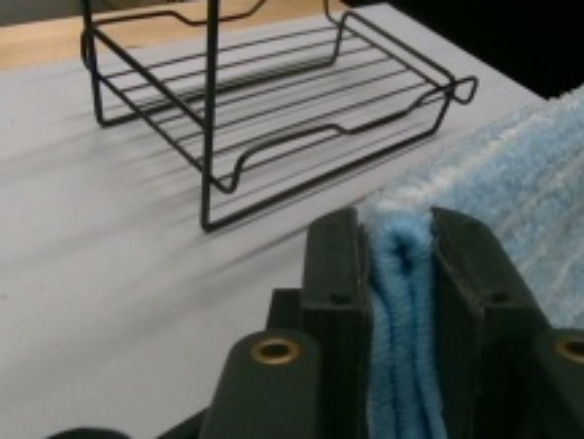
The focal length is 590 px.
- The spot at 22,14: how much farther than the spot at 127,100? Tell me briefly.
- 138.5 cm, approximately.
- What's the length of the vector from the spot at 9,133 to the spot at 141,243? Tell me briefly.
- ~11.2 cm
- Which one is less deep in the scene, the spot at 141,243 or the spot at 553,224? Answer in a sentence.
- The nearer one is the spot at 553,224.
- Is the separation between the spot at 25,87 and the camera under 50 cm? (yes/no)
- yes
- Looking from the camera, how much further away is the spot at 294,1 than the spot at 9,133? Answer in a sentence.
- It's 26.3 cm farther away.
